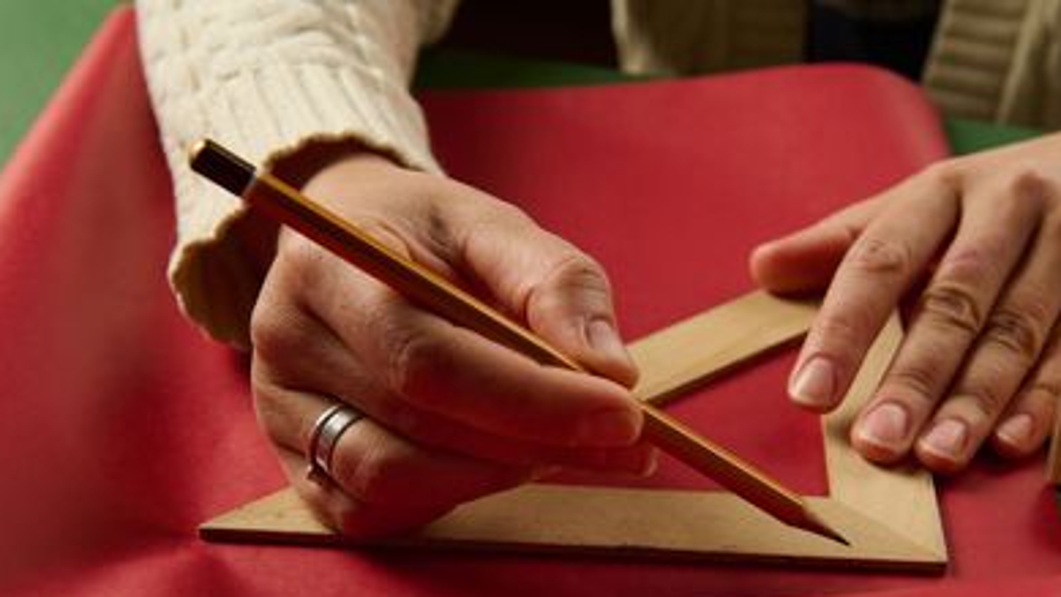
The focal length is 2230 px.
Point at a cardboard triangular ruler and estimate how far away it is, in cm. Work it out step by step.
Pixel: (677, 516)
Opposite edges: (203, 532), (923, 472)
Apparent size = sqrt((923 - 203)**2 + (532 - 472)**2) = 722 px
Real size ~ 17.8 cm
Depth = focal length * real size / apparent size = 2230 * 17.8 / 722 = 55.0 cm
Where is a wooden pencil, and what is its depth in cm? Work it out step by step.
Pixel: (492, 325)
Opposite edges: (192, 151), (846, 543)
Apparent size = sqrt((846 - 192)**2 + (543 - 151)**2) = 762 px
Real size ~ 17.3 cm
Depth = focal length * real size / apparent size = 2230 * 17.3 / 762 = 50.6 cm
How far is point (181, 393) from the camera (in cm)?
60.0
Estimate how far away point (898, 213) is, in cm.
62.5
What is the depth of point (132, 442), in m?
0.58
